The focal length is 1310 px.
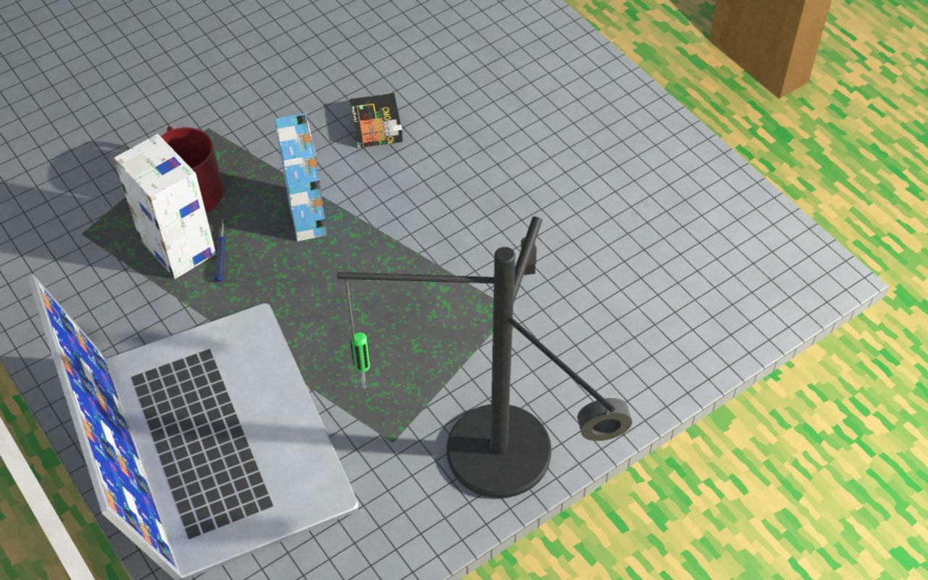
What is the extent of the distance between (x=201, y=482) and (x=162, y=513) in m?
0.06

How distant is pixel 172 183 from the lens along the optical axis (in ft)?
5.78

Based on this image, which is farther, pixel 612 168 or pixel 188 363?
pixel 612 168

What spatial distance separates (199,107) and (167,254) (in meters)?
0.35

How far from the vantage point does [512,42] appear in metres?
2.18

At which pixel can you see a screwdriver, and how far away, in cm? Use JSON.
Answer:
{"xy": [360, 354], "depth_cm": 146.9}

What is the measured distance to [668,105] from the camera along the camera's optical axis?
208.9 centimetres

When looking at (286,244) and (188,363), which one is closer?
(188,363)

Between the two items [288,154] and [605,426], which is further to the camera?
[288,154]

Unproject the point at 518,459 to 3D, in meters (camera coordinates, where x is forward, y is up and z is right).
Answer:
(1.690, -0.218, 0.070)

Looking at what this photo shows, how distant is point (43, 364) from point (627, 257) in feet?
2.73

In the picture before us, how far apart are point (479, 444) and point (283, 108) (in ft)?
2.28

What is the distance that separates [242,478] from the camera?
167.7 cm

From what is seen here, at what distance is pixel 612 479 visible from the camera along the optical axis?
273.8 centimetres

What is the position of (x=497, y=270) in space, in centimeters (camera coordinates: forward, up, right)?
(138.8, 2.1, 3.6)

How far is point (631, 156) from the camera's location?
6.641 feet

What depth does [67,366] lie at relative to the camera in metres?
1.55

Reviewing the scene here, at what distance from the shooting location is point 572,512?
2.69m
